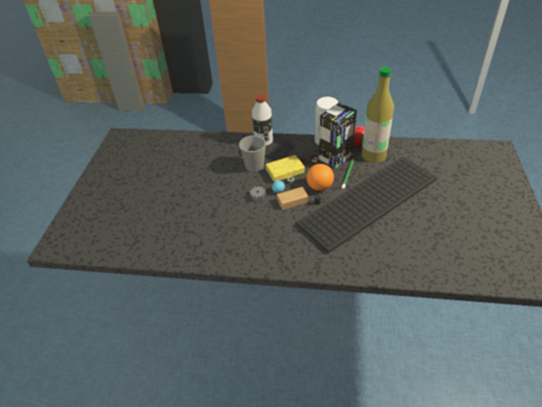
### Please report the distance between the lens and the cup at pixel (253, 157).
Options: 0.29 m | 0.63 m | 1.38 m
1.38 m

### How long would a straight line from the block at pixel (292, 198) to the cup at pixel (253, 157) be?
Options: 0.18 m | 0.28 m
0.18 m

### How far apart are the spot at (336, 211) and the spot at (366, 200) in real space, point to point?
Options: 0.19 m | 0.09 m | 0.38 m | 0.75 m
0.09 m

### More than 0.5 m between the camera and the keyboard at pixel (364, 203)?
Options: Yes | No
Yes

